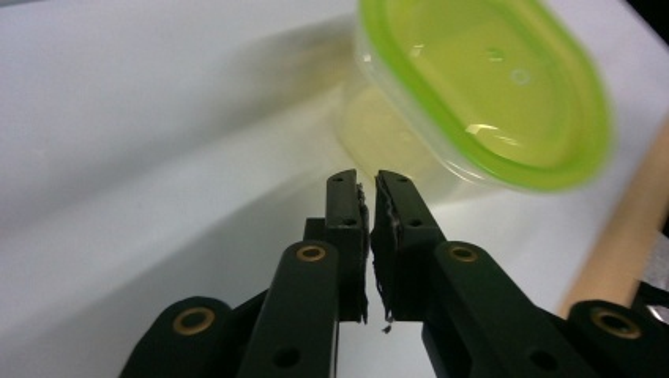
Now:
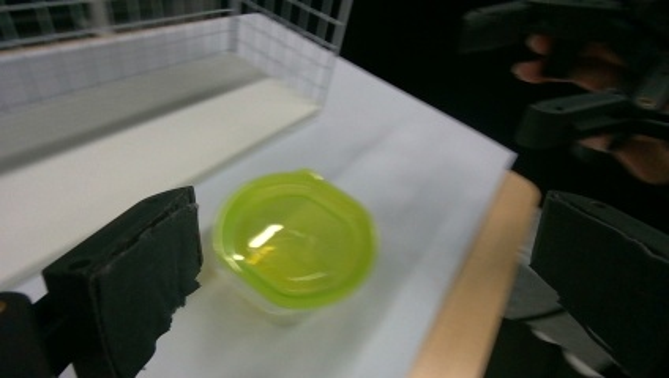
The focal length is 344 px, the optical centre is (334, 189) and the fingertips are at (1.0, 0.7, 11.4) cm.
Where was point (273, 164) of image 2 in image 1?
out of view
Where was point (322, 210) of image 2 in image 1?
[520, 38]
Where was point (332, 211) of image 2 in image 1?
[538, 38]
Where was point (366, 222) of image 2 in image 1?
[588, 80]
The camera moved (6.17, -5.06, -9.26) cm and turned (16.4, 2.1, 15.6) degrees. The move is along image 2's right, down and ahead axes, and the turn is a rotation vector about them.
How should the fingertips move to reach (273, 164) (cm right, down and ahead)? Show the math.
In image 1: out of view, so can't triangulate
Depth ~ 35.2 cm
Right of the camera = (x - centre x) * depth / focal length = (273 - 334) * 35.2 / 344 = -6.2 cm
Down from the camera = (y - centre y) * depth / focal length = (164 - 189) * 35.2 / 344 = -2.6 cm
Offset = (right, down, depth) - fingertips = (-6.2, -2.6, 35.2) - (1.0, 0.7, 11.4) = (-7.2, -3.3, 23.8) cm
Between the fingers? no
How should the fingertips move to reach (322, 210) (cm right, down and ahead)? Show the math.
In image 1: (520, 38)
Lens distortion: small
With the camera's turn undone = (520, 38) rotated by (-16.4, -2.1, -15.6) degrees = (458, 108)
Shift in x = 458 - 322 = 136 px
Pixels from centre = 458 - 334 = 124 px
Depth = (focal length * move right - pixels from centre * move ahead) / shift = (344 * 6.17 - 124 * (-9.26)) / 136 = (2122.48 - (-1148.24)) / 136 = 3270.72 / 136 = 24.0 cm
Right of the camera = (x - centre x) * depth / focal length = (322 - 334) * 24.0 / 344 = -0.8 cm
Down from the camera = (y - centre y) * depth / focal length = (210 - 189) * 24.0 / 344 = 1.5 cm
Offset = (right, down, depth) - fingertips = (-0.8, 1.5, 24.0) - (1.0, 0.7, 11.4) = (-1.8, 0.8, 12.6) cm
Between the fingers? no
